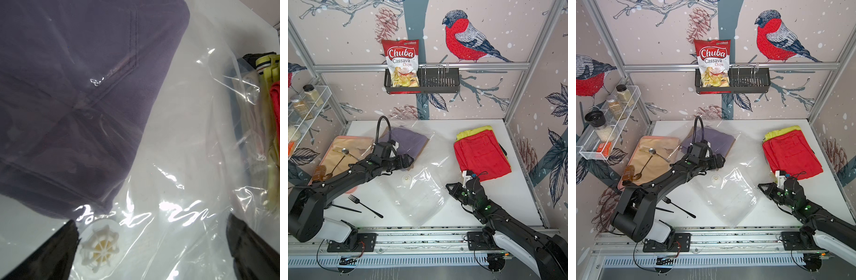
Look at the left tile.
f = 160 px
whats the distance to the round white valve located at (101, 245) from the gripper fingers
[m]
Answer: 0.118 m.
